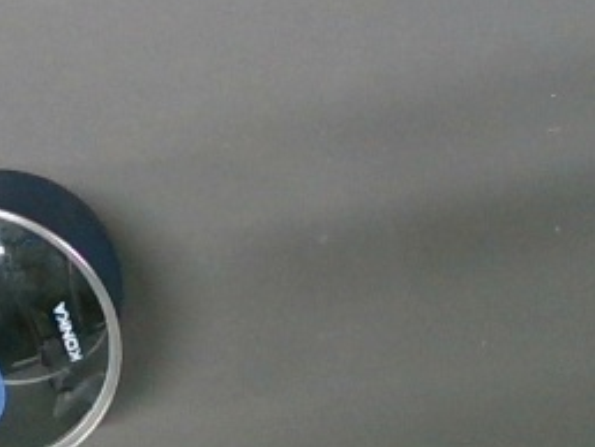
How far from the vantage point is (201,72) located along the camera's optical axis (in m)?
0.530

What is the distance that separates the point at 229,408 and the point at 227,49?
242 millimetres

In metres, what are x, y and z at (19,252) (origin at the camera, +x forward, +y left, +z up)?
(0.475, 0.152, -0.016)

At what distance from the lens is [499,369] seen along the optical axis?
24.04 inches

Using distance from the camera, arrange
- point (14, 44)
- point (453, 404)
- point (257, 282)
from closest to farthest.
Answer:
point (14, 44) < point (257, 282) < point (453, 404)

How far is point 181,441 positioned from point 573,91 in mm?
339

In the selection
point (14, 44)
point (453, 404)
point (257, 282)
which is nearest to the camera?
point (14, 44)

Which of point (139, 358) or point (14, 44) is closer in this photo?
point (14, 44)

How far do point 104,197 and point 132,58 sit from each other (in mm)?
89

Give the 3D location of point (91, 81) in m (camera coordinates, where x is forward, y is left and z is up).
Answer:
(0.525, 0.124, 0.085)

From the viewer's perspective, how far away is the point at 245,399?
60.5cm

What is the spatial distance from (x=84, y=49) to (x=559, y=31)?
0.918ft

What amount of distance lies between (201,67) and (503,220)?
0.211 m

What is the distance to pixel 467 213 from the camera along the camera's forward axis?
1.879 feet

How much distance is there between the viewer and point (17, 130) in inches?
20.87

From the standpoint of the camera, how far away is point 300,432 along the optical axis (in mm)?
616

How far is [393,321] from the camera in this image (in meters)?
0.594

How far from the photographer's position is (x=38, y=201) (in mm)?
500

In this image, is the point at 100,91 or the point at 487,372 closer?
the point at 100,91

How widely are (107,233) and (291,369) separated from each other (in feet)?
0.501

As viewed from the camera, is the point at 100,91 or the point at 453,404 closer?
the point at 100,91

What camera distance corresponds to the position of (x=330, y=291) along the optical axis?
0.583 metres

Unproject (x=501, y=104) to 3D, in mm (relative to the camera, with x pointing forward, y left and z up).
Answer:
(553, -121, 72)
